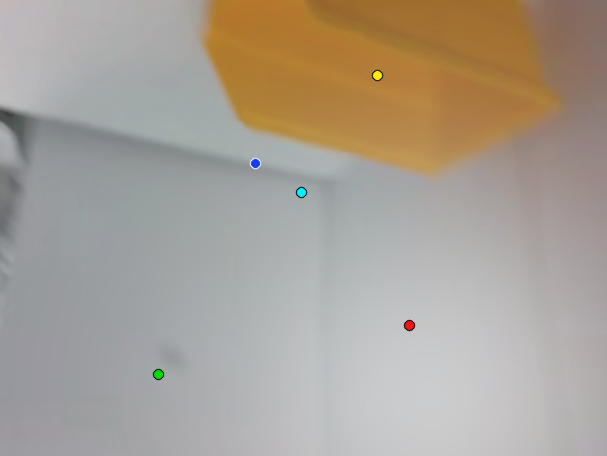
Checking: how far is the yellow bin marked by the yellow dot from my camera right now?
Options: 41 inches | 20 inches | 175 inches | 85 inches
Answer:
20 inches
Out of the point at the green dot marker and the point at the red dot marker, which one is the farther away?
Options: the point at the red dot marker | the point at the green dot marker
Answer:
the point at the green dot marker
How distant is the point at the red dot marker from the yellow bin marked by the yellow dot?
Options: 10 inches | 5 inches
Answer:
10 inches
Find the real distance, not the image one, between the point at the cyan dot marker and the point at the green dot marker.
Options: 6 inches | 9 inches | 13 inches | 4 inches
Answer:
13 inches
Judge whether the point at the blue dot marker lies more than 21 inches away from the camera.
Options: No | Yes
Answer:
Yes
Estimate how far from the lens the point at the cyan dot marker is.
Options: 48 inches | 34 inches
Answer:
34 inches
